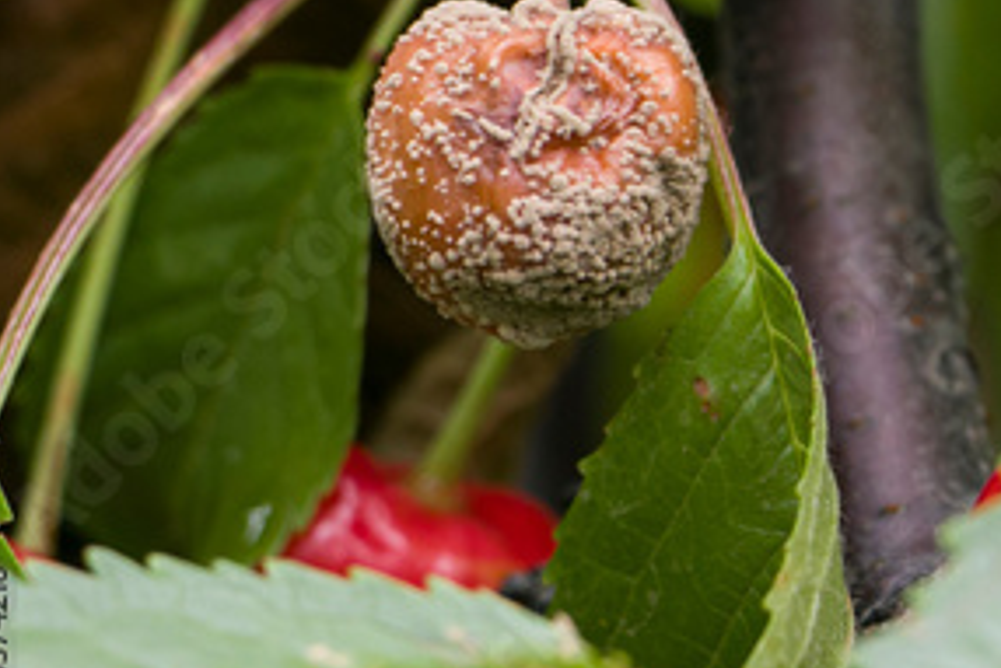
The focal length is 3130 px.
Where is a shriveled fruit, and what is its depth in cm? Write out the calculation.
Location: (537, 162)
Endpoints: (446, 313), (631, 8)
Size in the image = √((631 − 446)² + (313 − 8)²) = 357 px
Physical size ≈ 1.6 cm
Depth = focal length × physical size / size in the image = 3130 × 1.6 / 357 = 14.0 cm
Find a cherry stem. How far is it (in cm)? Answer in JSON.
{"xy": [124, 204], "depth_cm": 18.7}
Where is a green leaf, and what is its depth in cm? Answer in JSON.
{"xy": [698, 564], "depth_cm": 14.3}
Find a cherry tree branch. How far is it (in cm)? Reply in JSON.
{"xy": [859, 197], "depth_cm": 16.9}
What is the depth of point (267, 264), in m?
0.187
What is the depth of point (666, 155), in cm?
13.9
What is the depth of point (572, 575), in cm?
14.7
